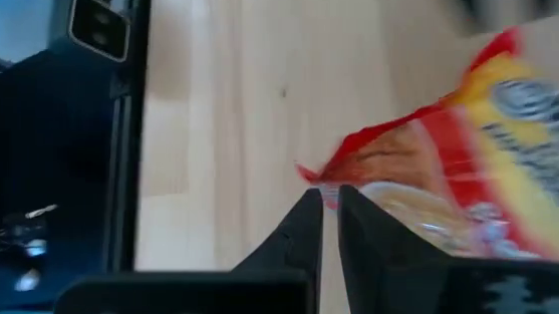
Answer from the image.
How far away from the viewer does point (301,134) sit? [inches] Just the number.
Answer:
7.5
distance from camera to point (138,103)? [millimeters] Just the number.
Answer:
263
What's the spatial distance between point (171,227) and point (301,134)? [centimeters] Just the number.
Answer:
10.8
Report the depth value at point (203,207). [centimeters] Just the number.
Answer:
21.2
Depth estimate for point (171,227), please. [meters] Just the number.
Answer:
0.221
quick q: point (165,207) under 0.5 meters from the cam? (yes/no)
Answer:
yes
